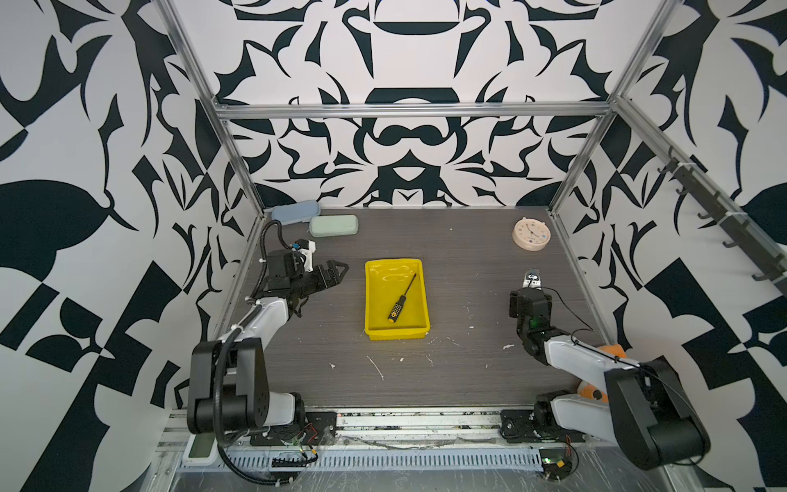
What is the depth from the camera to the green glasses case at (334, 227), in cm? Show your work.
Opposite edges: (309, 227), (358, 227)
Actual size ≈ 18.2 cm
Apparent size = 358 − 309 = 49 px
Focal length ≈ 310 px
Distance from the camera = focal length × actual size / apparent size = 310 × 18.2 / 49 = 115.1 cm
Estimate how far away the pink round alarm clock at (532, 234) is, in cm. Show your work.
Opposite edges: (513, 234), (551, 234)
Actual size ≈ 14.0 cm
Apparent size = 551 − 513 = 38 px
Distance from the camera = focal length × actual size / apparent size = 310 × 14.0 / 38 = 114.2 cm
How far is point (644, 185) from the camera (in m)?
0.837
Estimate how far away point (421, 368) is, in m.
0.855
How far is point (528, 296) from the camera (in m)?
0.704
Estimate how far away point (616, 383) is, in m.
0.447
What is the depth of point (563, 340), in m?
0.622
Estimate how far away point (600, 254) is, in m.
1.007
